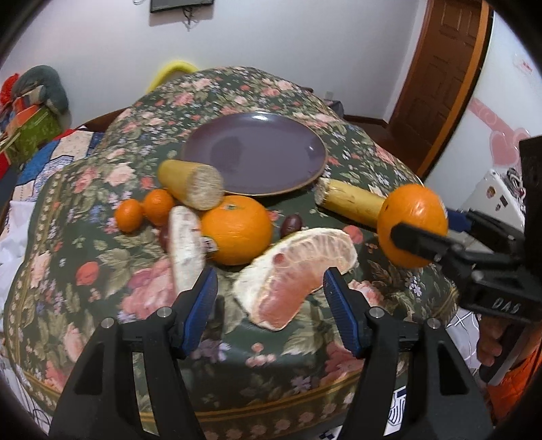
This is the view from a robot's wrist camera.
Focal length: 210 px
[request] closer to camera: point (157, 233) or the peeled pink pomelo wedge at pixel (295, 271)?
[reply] peeled pink pomelo wedge at pixel (295, 271)
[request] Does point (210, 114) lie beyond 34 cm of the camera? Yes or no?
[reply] yes
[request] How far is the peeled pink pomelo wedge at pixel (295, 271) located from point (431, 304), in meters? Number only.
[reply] 0.152
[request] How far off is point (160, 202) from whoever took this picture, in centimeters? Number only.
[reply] 17.5
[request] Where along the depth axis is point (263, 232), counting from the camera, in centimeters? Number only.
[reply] 16.0
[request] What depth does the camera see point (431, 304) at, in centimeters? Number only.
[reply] 15.1
